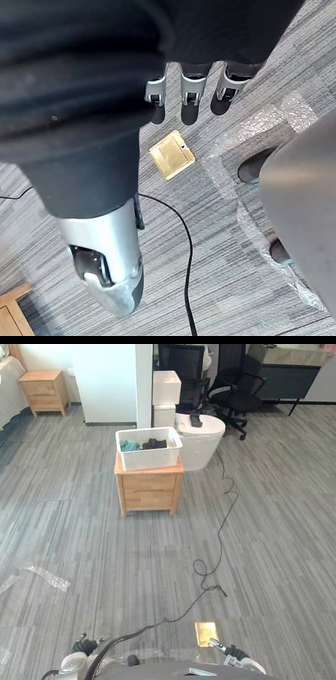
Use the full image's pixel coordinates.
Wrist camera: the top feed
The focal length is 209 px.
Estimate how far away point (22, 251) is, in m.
0.915
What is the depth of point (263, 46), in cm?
6.6
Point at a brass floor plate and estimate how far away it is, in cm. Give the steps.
Pixel: (172, 154)
Endpoints: (161, 139), (182, 171)
Span in the image = √((182 − 161)² + (171 − 139)²) = 38 px
Physical span ≈ 11.4 cm
Distance from the camera = focal length × physical span / span in the image = 209 × 11.4 / 38 = 62.7 cm
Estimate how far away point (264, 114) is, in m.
0.569
